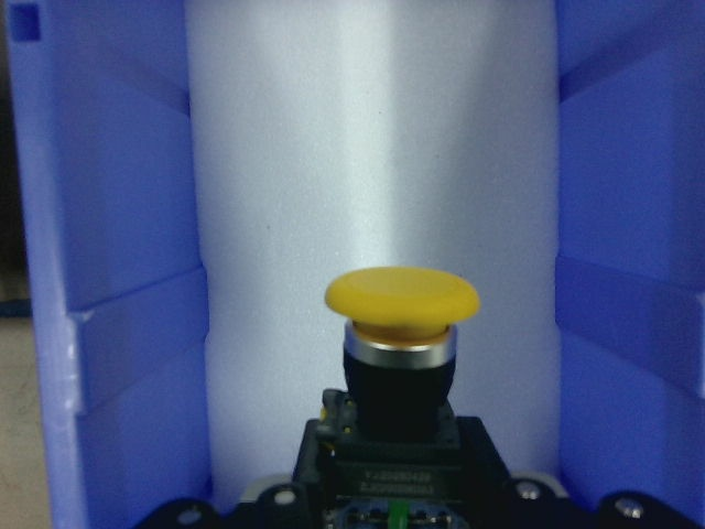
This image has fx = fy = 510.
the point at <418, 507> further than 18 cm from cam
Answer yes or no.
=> No.
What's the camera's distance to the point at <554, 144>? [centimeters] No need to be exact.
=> About 24 cm.
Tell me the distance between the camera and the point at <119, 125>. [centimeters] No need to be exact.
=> About 17 cm.
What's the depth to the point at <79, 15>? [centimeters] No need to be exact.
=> About 15 cm.
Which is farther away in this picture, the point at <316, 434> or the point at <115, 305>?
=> The point at <115, 305>.
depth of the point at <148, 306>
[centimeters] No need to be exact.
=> About 19 cm.
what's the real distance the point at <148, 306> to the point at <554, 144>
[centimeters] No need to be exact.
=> About 19 cm.
